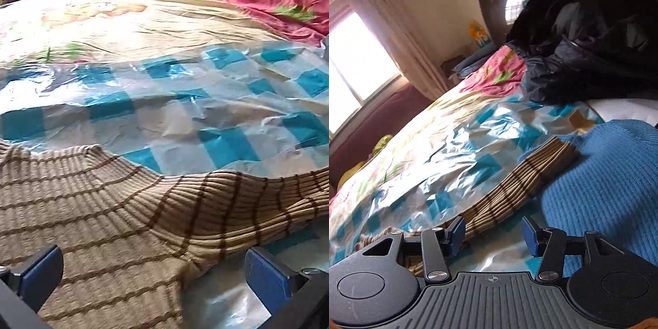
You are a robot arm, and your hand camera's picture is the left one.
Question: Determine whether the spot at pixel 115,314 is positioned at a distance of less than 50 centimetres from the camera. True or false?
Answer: True.

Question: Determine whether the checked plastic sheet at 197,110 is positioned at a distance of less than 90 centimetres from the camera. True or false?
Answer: True.

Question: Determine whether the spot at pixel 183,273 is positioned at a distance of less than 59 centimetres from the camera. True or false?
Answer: True.

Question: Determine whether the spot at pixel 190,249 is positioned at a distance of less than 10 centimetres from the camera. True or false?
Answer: False.

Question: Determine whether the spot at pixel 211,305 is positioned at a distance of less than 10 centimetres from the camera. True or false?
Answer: False.

